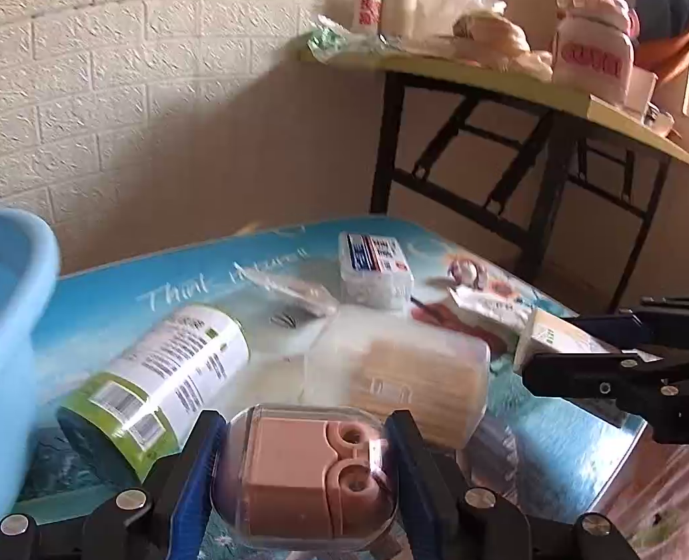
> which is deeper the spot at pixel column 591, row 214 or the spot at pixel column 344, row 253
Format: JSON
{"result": "spot at pixel column 591, row 214"}
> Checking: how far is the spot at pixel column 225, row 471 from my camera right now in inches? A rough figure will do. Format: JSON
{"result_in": 3}
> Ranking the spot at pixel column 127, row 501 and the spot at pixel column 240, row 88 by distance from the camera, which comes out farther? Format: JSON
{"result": "spot at pixel column 240, row 88"}
